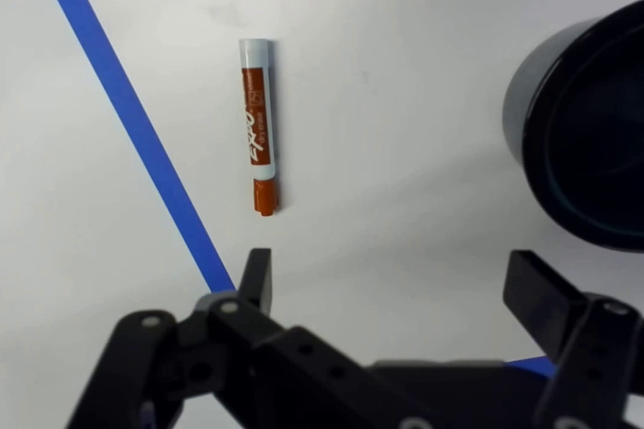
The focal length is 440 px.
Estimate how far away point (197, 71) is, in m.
0.30
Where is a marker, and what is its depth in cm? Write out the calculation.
Position in the image: (255, 46)
Edges: (253, 39), (263, 215)
Size in the image = √((263 - 253)² + (215 - 39)²) = 176 px
True size ≈ 12.0 cm
Distance = focal length × true size / size in the image = 440 × 12.0 / 176 = 30.0 cm
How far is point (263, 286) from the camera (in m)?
0.13
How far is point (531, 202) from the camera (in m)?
0.28
